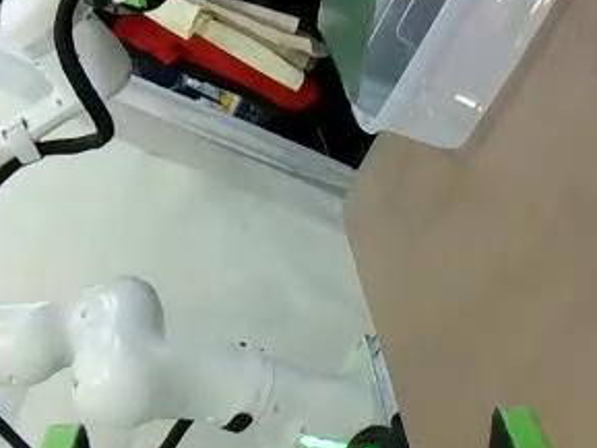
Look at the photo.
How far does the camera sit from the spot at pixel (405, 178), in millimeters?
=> The depth is 844 millimeters.
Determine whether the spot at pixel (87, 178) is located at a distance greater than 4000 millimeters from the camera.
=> No
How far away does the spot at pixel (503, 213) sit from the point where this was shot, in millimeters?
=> 620 millimeters from the camera.
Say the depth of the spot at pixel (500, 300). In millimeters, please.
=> It's about 577 millimeters away.
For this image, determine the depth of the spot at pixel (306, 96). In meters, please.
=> The camera is 2.095 meters from the spot at pixel (306, 96).
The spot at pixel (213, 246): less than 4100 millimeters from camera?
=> Yes
